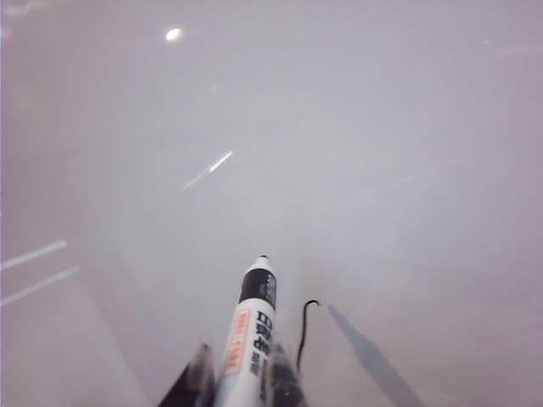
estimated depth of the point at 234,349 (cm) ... 9
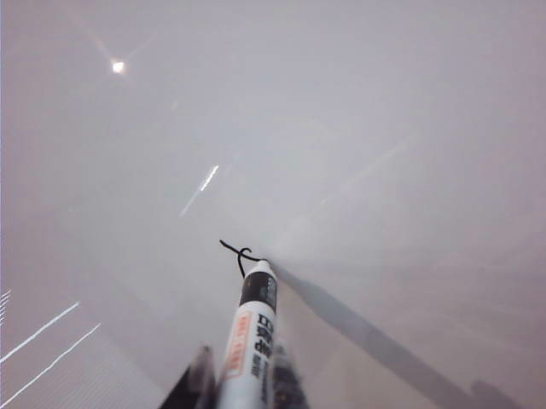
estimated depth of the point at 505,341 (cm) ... 15
